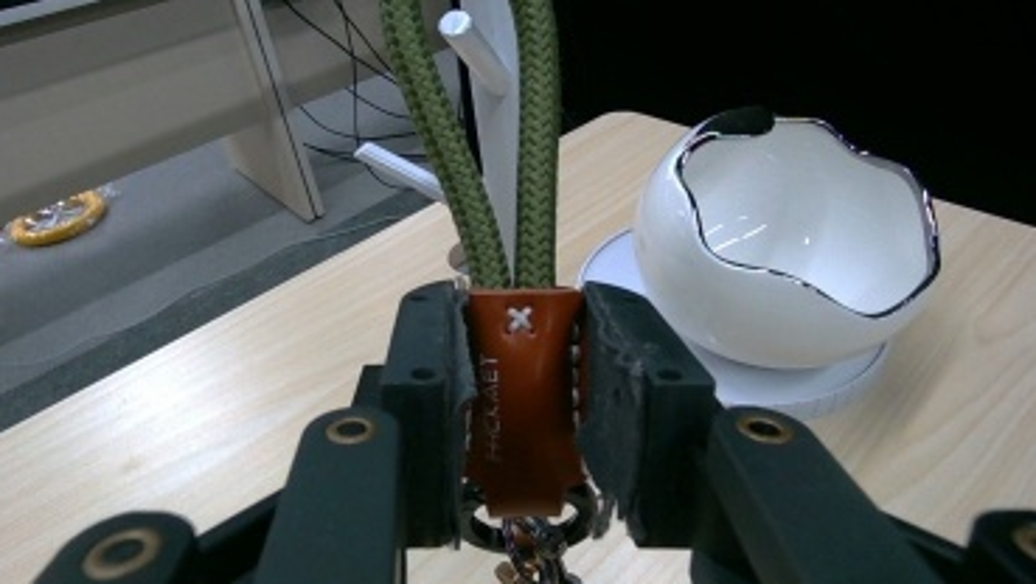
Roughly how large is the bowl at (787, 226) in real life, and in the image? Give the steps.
True span ≈ 12.4 cm
Edges: (646, 182), (923, 305)
Span in pixels = √((923 - 646)² + (305 - 182)²) = 303 px
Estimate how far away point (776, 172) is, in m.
0.31
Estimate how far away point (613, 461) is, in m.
0.09
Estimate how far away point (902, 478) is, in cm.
26.1
